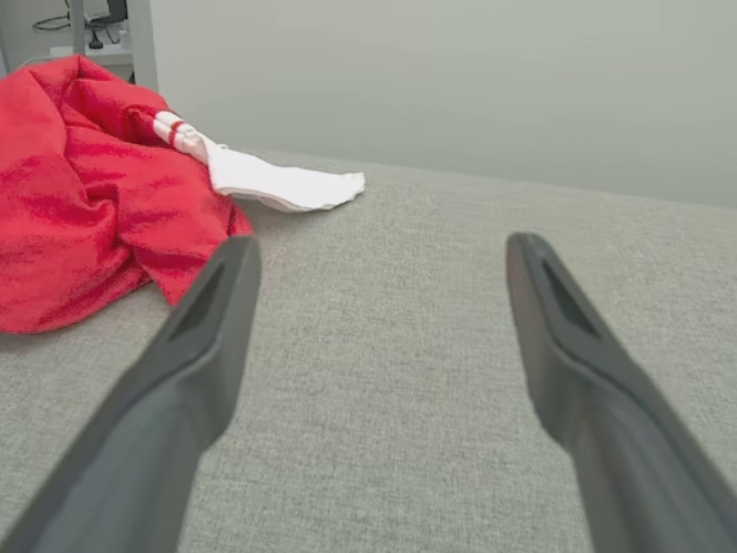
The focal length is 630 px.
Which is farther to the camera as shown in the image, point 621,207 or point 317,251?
point 621,207

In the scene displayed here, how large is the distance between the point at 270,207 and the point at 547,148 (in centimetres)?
40.9

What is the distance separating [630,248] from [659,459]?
355 mm

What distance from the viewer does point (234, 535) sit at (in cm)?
22.9

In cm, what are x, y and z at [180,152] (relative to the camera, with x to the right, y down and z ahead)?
(-10.6, -7.1, 35.0)

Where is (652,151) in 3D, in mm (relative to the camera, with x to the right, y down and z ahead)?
(309, -137, 674)

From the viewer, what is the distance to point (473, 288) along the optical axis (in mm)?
346

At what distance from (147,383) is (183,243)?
24.2cm

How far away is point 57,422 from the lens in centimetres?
26.0

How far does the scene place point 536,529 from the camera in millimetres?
238

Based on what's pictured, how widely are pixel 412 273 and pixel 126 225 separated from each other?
153 mm

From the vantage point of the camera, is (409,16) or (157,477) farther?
(409,16)

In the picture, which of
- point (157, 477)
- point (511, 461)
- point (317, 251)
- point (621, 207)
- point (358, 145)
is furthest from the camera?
point (358, 145)

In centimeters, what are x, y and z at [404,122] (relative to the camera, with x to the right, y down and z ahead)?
(4.2, -17.8, 71.2)

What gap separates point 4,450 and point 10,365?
0.152 feet

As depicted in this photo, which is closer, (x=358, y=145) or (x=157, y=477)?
(x=157, y=477)

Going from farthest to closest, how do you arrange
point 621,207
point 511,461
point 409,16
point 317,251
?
point 409,16 → point 621,207 → point 317,251 → point 511,461

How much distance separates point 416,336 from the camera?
0.312 m

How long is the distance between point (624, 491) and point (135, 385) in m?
0.056

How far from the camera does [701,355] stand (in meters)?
0.314

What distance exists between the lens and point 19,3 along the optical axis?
6.783 ft

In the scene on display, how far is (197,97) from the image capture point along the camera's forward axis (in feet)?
2.452

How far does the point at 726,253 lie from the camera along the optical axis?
1.322 ft
